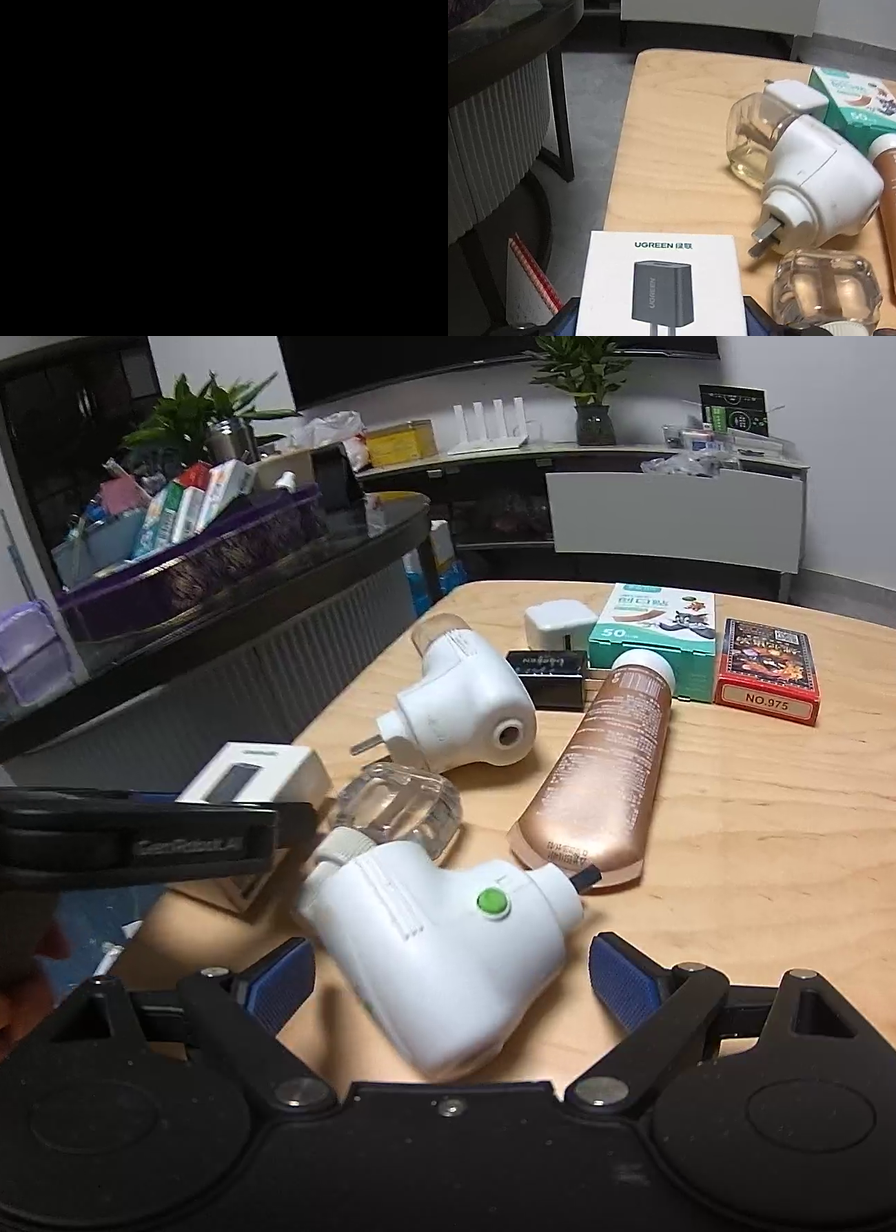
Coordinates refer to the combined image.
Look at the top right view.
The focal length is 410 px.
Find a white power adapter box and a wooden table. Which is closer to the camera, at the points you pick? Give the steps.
White power adapter box: at (661, 321), depth: about 12.4 cm
Wooden table: at (680, 103), depth: about 34.7 cm
Comparison: 12.4 < 34.7
Closer to the camera: white power adapter box
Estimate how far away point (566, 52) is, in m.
1.353
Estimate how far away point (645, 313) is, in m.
0.127
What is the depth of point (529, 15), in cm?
36.0
